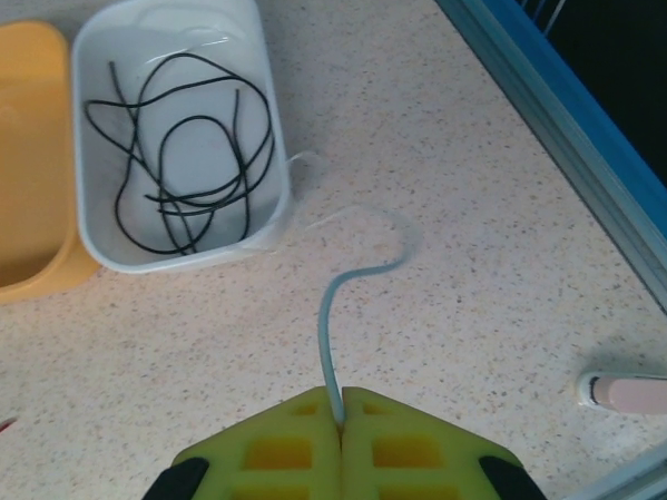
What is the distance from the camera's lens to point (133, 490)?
1.108ft

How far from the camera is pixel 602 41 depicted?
1.121 ft

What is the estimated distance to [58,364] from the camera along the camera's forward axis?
36.9 cm

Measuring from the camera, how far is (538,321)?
1.097 ft

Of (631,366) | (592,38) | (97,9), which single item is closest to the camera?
(631,366)

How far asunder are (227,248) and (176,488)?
25.7 centimetres

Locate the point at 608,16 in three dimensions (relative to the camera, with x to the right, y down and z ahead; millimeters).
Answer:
(209, -178, 326)

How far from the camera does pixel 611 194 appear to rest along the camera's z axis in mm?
354

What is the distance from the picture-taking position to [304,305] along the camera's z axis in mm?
358

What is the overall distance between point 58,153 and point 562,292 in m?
0.467

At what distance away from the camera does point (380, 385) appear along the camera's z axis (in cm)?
33.6

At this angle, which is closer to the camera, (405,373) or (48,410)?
(405,373)

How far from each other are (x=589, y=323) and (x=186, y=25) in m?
0.430

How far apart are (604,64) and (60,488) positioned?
55.5 cm

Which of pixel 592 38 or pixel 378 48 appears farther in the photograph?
pixel 378 48

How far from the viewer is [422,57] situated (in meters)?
0.400

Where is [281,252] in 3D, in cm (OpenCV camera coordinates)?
(-4.4, 0.2, 37.1)

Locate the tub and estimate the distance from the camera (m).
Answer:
(79, 144), 0.341 m
